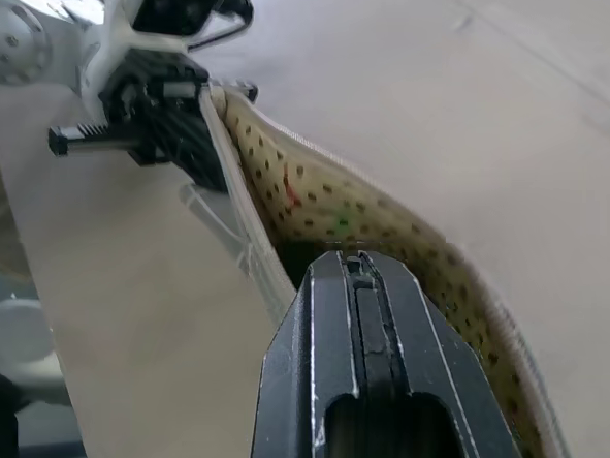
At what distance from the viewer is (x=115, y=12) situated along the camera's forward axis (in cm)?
22.5

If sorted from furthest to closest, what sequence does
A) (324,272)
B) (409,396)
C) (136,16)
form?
(136,16)
(324,272)
(409,396)

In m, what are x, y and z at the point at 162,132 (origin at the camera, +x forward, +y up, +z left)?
(0.226, 0.053, 0.079)

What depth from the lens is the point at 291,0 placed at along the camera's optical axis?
372mm

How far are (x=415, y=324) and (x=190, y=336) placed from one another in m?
0.189

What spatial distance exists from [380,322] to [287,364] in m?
0.017

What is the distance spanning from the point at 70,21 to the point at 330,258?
0.275 m

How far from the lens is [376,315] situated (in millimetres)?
68

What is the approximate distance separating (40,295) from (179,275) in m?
0.087

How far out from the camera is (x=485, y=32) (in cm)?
33.4

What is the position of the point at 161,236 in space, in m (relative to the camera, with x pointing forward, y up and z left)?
(0.259, -0.005, 0.091)

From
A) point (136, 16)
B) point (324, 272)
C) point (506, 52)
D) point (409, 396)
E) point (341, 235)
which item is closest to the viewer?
point (409, 396)

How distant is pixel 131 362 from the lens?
0.226m

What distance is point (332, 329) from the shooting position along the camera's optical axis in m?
0.065

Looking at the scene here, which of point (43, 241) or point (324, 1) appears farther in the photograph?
point (324, 1)

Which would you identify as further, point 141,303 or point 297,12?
point 297,12

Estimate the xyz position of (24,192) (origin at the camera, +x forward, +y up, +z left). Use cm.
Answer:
(28.7, 2.6, 19.8)

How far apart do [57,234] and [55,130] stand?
0.270ft

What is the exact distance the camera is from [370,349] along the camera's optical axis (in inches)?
2.44

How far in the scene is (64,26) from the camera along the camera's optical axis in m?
0.261

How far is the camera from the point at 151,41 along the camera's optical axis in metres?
0.233

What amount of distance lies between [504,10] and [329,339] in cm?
38.7

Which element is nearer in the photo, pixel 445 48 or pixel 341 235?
pixel 341 235
